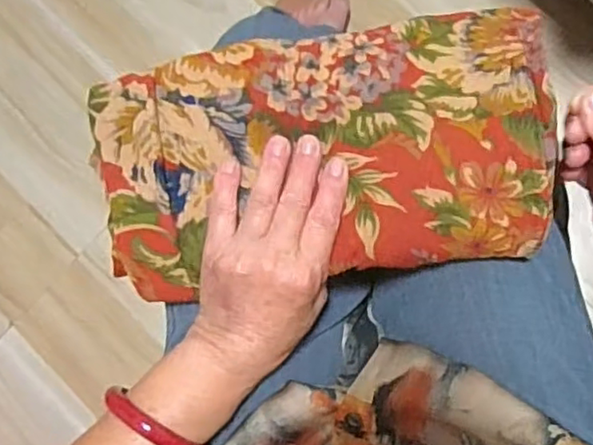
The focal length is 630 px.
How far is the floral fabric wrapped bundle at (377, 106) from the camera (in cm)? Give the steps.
Opposite edges: (101, 182), (557, 123)
True size ≈ 29.6 cm
Size in the image = √((557 − 101)² + (182 − 123)²) = 460 px
Distance = focal length × true size / size in the image = 630 × 29.6 / 460 = 40.5 cm
